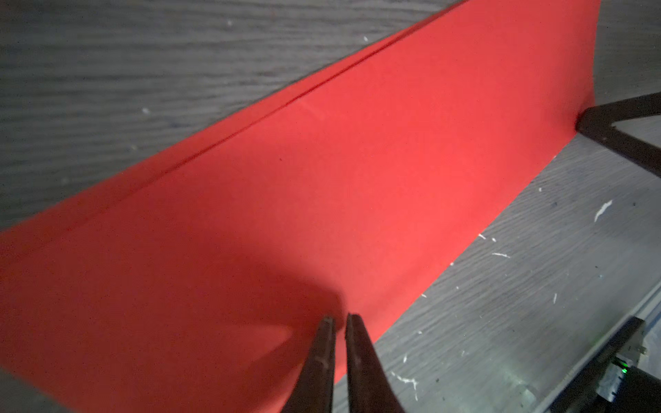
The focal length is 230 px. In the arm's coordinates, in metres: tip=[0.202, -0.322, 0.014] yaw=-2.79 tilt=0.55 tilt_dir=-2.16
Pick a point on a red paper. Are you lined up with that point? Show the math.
Red paper: pixel (173, 281)
Spot straight below the gripper: (335, 328)
Gap right in the image ≈ -0.053 m
Gap up in the image ≈ 0.032 m
Image right, in the arm's axes = (cos(yaw), sin(yaw)) = (cos(-2.79), sin(-2.79)) = (-0.939, -0.344)
Image up, in the arm's axes = (-sin(yaw), cos(yaw)) = (0.344, -0.939)
Move = gap right × image right + gap up × image up = -0.053 × (-0.939, -0.344) + 0.032 × (0.344, -0.939) = (0.061, -0.012) m
New position = tip + move = (0.202, -0.322) + (0.061, -0.012) = (0.263, -0.334) m
Distance to move = √(0.061² + (-0.012)²) = 0.062 m
Lined up (within 0.02 m)? 0.062 ≥ 0.02, so no
